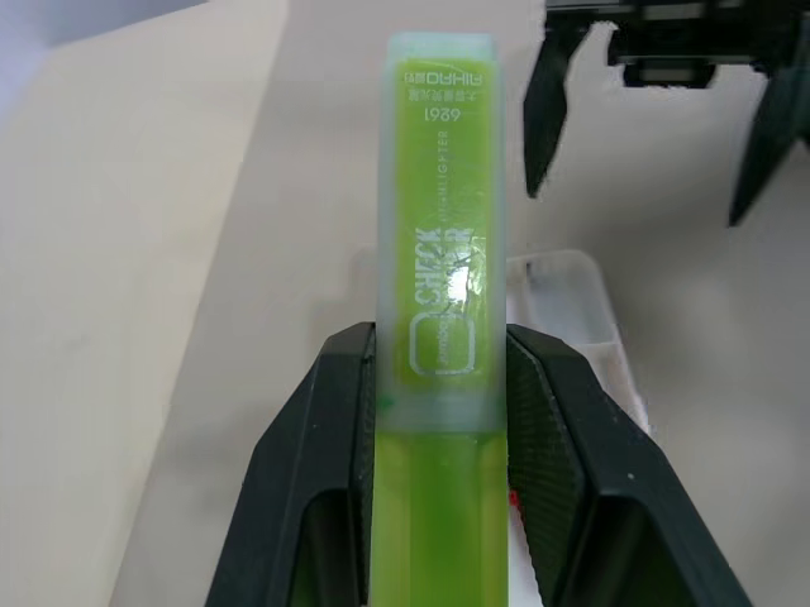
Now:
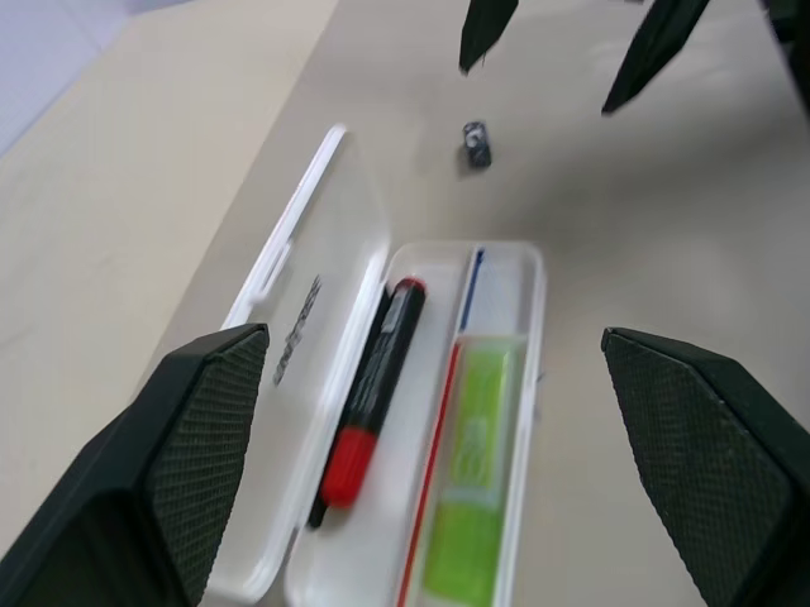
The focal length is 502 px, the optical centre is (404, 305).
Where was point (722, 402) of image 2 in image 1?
on the gripper
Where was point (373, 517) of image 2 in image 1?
out of view
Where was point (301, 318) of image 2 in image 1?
hidden
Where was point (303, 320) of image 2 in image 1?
hidden
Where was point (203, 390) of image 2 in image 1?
on the gripper
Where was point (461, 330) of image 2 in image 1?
hidden
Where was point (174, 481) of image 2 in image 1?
on the gripper
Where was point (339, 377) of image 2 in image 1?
hidden
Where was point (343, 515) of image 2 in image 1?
out of view
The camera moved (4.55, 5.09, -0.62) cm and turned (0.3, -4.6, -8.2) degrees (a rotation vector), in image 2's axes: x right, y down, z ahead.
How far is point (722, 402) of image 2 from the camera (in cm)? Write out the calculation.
Match in image 1: it moves with the camera, so can't triangulate
Estimated depth ≈ 6.7 cm
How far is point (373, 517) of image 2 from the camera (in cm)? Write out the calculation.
Match in image 1: out of view, so can't triangulate
Estimated depth ≈ 20.4 cm
